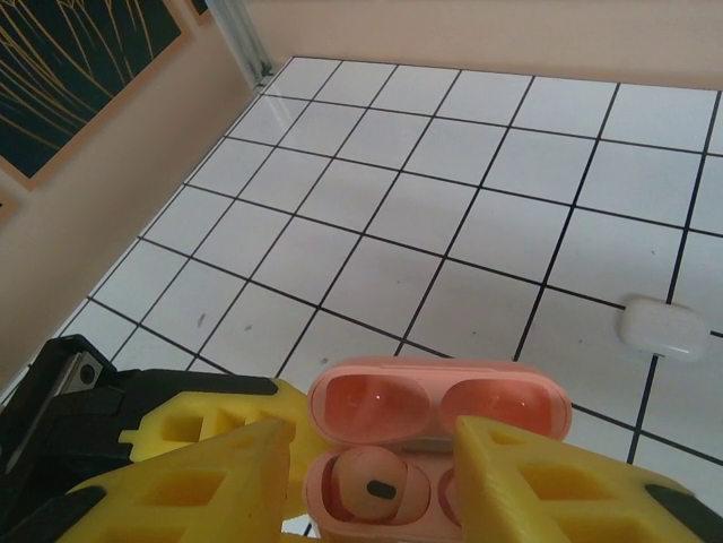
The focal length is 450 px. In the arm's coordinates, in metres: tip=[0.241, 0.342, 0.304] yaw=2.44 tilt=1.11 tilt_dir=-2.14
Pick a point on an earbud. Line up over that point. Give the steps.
Earbud: at (377, 487)
Where the gripper would land: (383, 454)
Offset right in the picture ≈ -0.002 m
Offset up in the picture ≈ -0.007 m
Picture right, in the arm's axes = (cos(yaw), sin(yaw)) = (cos(2.44), sin(2.44)) = (-0.764, 0.645)
Picture up, in the arm's axes = (-sin(yaw), cos(yaw)) = (-0.645, -0.764)
Move = offset right * picture right + offset up * picture up = -0.002 * (-0.764, 0.645) + (-0.007) * (-0.645, -0.764) = (0.006, 0.004) m
Goal = tip + move = (0.241, 0.342) + (0.006, 0.004) = (0.247, 0.346) m
Length of the move = sqrt(0.006^2 + 0.004^2) = 0.007 m
Lined up already (within 0.02 m)? 0.007 < 0.02, so yes
